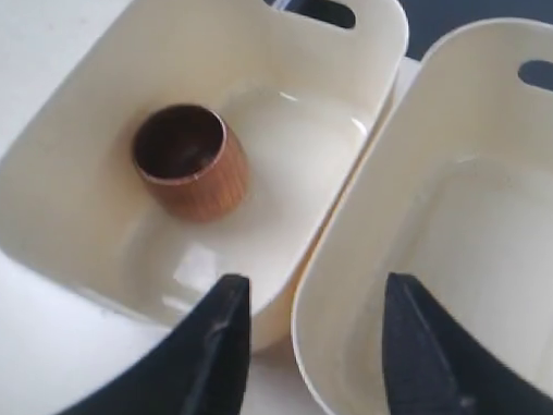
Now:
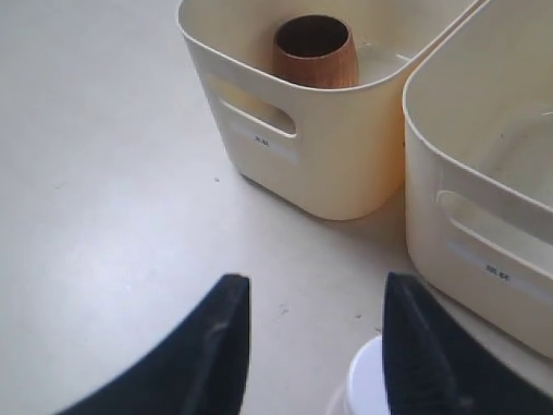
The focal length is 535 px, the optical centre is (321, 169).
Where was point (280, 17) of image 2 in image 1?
[132, 113]
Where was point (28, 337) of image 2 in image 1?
out of view
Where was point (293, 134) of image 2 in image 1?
hidden
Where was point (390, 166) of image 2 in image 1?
hidden
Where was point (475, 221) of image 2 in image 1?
hidden
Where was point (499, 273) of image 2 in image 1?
out of view
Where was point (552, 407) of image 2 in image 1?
on the gripper
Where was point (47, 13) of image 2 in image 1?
out of view
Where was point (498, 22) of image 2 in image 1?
[396, 135]
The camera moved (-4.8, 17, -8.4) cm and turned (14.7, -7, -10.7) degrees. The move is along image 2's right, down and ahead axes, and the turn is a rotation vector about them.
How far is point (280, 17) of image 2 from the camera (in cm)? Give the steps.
In image 1: (132, 113)
Lens distortion: small
Corrected for the turn = (132, 113) rotated by (-14.7, 7, 10.7) degrees = (203, 223)
Parallax in y = 223 - 17 = 206 px
Pixels from centre = 223 - 169 = 54 px
Depth = (focal length * move down - pixels from centre * move ahead) / parallax = (535 * 17 - 54 * (-8.4)) / 206 = (9095 - (-453.6)) / 206 = 9548.6 / 206 = 46.4 cm
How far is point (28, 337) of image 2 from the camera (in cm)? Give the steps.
In image 1: out of view, so can't triangulate
Estimated depth: about 36.8 cm
